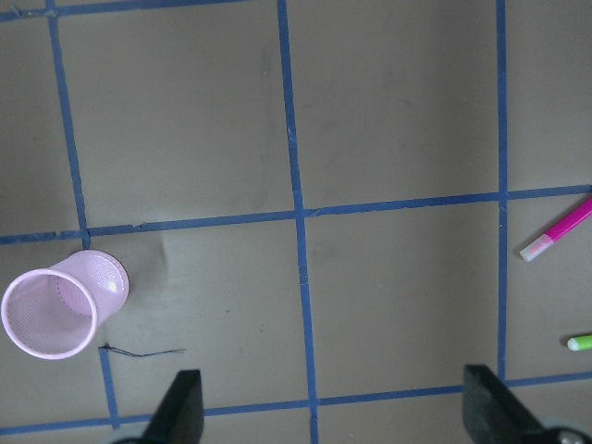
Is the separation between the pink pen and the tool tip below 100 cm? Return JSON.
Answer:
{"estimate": true}
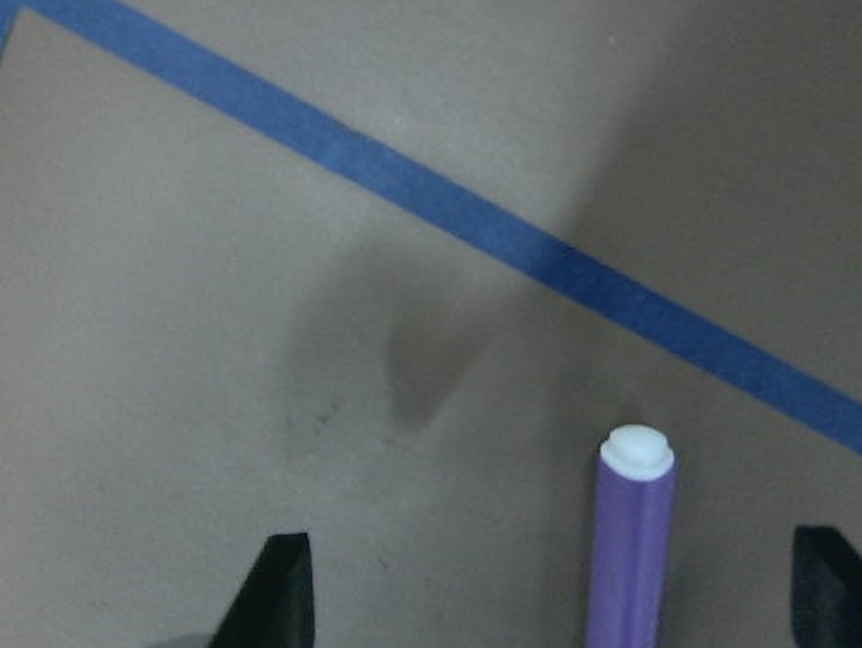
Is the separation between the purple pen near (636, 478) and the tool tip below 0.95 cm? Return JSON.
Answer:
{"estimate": false}
